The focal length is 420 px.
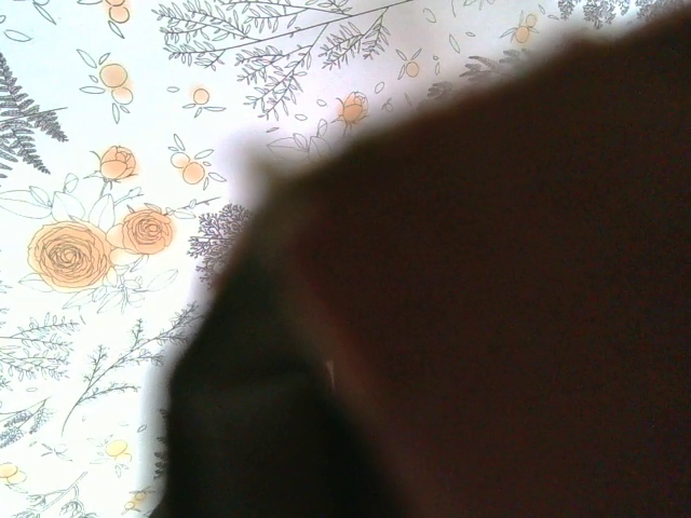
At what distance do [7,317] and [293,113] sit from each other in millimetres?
196

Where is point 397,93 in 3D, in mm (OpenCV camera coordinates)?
(31, -108, 271)

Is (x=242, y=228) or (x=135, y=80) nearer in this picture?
(x=135, y=80)

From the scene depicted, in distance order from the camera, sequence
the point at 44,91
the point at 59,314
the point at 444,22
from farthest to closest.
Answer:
the point at 444,22 → the point at 59,314 → the point at 44,91

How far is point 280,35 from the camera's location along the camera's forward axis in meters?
0.24

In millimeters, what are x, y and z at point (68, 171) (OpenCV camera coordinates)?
(-148, -47, 219)

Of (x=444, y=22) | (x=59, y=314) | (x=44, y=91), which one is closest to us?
(x=44, y=91)

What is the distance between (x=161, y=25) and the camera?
21.6 cm

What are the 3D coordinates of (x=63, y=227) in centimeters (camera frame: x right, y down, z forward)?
(-15.5, -1.8, 22.5)

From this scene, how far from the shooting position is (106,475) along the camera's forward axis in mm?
272

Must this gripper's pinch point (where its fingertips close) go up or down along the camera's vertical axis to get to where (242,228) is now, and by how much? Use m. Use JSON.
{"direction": "up", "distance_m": 0.054}

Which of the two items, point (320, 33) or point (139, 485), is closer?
point (320, 33)

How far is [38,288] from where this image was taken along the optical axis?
0.752 ft

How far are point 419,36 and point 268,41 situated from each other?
9.7 centimetres

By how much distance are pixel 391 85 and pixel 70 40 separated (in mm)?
176

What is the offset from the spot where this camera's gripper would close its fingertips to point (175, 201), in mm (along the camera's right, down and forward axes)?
(-102, -68, 148)

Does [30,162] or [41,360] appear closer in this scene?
[30,162]

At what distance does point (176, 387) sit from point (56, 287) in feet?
0.30

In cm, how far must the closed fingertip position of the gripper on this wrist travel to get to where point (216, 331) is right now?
19.3

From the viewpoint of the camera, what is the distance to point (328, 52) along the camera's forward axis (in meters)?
0.25

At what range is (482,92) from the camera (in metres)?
0.29

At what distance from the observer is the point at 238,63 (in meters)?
0.23

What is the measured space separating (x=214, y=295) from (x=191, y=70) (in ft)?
0.43

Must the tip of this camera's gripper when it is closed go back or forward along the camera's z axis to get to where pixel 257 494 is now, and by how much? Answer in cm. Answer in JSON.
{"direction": "back", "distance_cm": 3.3}

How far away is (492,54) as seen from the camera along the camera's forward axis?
0.29 m

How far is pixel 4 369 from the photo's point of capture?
23.4 centimetres

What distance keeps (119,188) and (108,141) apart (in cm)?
2.5
